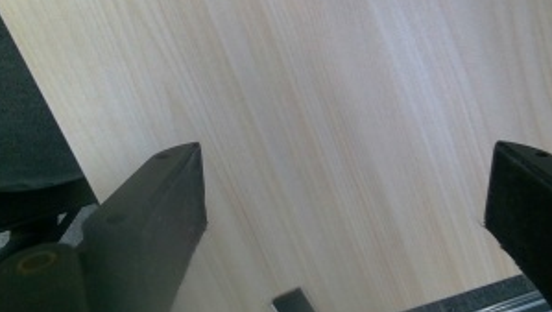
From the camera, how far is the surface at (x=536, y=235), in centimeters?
7.7

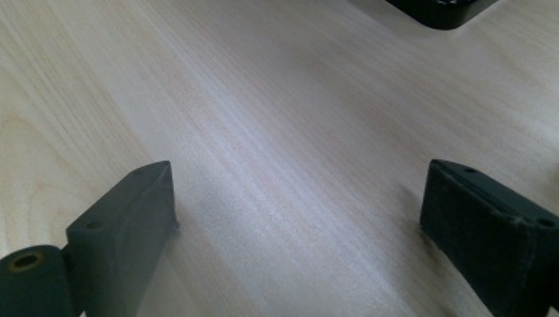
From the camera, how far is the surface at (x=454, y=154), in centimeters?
11.6

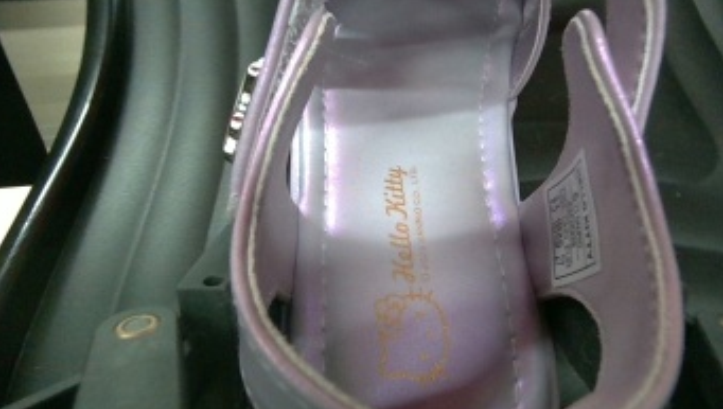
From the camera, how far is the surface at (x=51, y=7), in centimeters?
112.5

